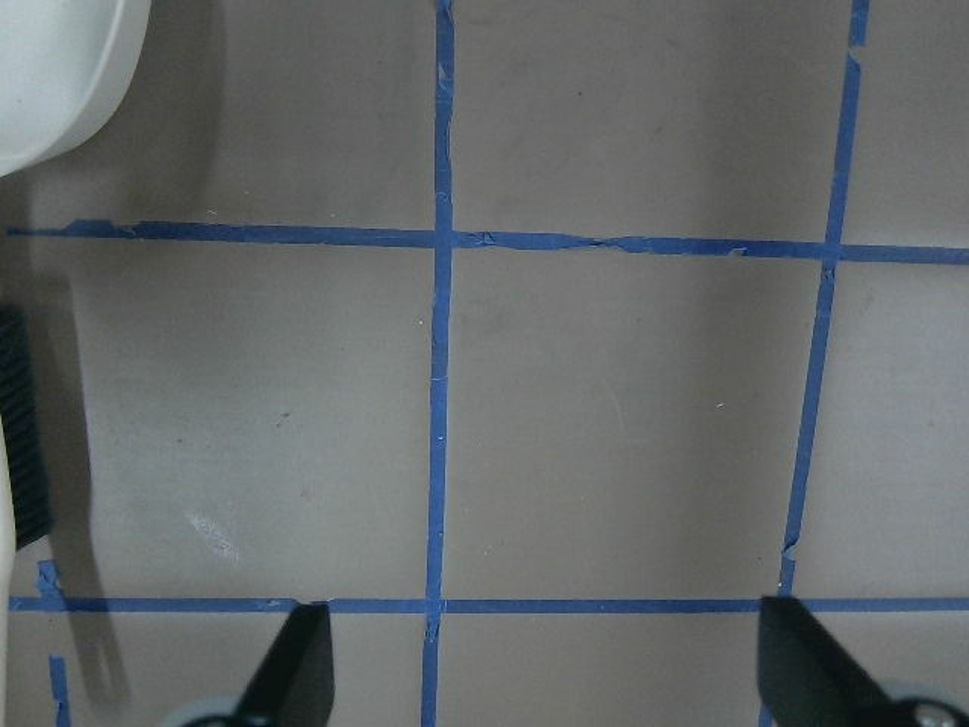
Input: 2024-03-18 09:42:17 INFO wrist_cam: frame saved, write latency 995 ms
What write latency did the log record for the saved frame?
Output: 995 ms
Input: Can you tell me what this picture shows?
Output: A gripper's two dark fingers are over a gray surface marked with blue tape, with a white rounded object and a dark bristly-looking item at the left edge.
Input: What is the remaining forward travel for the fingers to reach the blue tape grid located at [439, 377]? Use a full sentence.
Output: Along the tool axis, the blue tape grid located at [439, 377] sits beyond the tool tip by 10.9 inches.
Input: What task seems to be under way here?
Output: It's unclear, as the gripper is open over the surface and isn't holding anything.
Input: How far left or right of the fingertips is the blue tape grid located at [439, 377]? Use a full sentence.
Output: The lateral move that lines the hand up with the blue tape grid located at [439, 377] is 1.7 inches left.
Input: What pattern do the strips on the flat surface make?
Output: A grid of rectangles
